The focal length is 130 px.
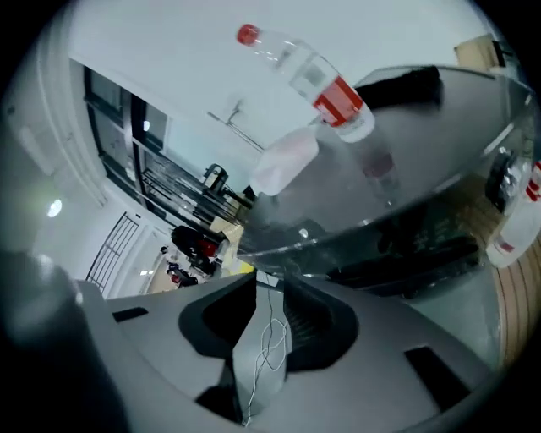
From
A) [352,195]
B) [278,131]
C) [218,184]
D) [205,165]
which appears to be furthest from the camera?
[205,165]

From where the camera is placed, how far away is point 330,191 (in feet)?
0.53

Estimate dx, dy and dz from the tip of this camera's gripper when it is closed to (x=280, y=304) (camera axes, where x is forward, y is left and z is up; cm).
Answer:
(97.7, -9.8, -83.4)

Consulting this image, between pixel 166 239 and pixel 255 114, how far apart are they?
181.22 inches

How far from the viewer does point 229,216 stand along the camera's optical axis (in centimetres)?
124.8

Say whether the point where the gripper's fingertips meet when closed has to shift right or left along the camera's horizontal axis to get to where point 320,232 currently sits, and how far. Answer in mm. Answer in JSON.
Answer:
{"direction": "right", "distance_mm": 68}

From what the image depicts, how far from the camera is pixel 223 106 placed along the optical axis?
603 millimetres

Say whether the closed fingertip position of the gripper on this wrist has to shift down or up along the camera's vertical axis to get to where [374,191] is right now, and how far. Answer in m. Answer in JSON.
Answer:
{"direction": "up", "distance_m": 0.075}

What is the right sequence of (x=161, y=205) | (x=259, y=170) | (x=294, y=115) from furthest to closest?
(x=161, y=205), (x=294, y=115), (x=259, y=170)

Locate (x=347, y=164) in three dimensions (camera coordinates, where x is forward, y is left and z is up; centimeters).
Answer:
(15.6, -10.7, 6.6)

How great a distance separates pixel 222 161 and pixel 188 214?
182.8cm

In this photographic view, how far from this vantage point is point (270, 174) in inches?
10.48

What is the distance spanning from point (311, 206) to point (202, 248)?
3181mm

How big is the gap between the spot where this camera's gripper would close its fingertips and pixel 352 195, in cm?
12.7

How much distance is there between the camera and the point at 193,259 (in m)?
3.39

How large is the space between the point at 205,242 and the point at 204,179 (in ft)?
8.31

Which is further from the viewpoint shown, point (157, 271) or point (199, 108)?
point (157, 271)

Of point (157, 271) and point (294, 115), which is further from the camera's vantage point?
point (157, 271)

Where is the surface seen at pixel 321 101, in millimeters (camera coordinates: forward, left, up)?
(121, -62, 135)

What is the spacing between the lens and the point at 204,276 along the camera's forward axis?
11.365ft

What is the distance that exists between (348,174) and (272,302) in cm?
141.3

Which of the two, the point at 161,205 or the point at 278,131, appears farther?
the point at 161,205

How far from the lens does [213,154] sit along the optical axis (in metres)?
1.27

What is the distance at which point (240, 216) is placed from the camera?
1.29m

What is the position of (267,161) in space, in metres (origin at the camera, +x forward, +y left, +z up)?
(0.262, 0.007, 0.110)

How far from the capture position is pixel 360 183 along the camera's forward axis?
12.9cm

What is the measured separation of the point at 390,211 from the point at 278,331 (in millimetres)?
1331
